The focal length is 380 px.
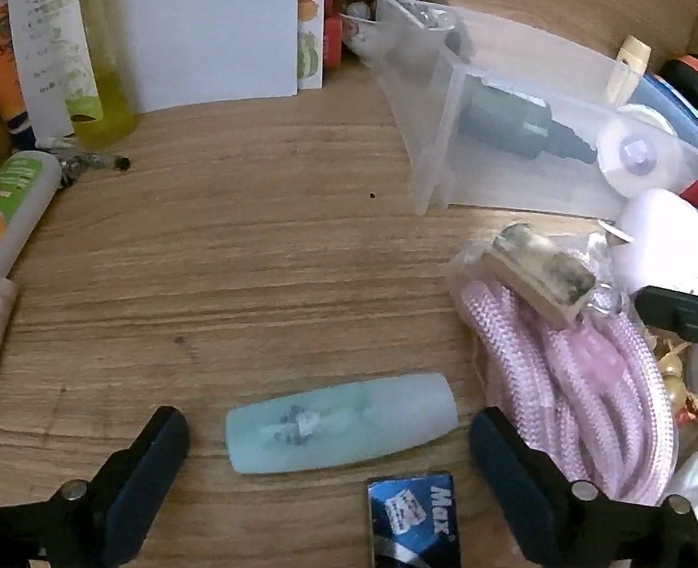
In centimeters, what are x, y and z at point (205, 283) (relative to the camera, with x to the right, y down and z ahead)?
(-5.8, -0.1, 14.6)

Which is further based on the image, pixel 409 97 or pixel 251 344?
pixel 409 97

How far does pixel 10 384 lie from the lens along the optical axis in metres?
0.107

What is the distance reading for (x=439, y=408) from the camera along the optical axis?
0.111 m

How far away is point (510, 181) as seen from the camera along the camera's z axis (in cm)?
17.3

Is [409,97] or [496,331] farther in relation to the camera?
[409,97]

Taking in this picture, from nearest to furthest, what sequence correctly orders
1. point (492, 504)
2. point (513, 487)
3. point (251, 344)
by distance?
point (513, 487) → point (492, 504) → point (251, 344)

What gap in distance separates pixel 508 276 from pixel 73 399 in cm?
16.4

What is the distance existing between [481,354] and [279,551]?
98 millimetres

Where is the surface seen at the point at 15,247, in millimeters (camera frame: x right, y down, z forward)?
(-169, -22, 137)

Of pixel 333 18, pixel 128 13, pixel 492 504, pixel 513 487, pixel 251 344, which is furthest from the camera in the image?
pixel 333 18

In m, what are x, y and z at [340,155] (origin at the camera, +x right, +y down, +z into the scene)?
(-0.005, -0.073, 0.207)

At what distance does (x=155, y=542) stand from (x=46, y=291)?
0.124 meters

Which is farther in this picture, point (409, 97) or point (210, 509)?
point (409, 97)

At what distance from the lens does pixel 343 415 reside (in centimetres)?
10.6

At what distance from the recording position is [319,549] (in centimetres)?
9.2

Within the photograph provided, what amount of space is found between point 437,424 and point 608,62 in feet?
1.162

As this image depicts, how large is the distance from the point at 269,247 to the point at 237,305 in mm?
32

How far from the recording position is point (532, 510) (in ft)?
0.222

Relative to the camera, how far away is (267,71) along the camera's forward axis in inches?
9.21

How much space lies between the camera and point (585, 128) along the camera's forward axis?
142 mm

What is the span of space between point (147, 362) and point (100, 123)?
0.580 feet

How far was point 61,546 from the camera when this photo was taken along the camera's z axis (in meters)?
0.041
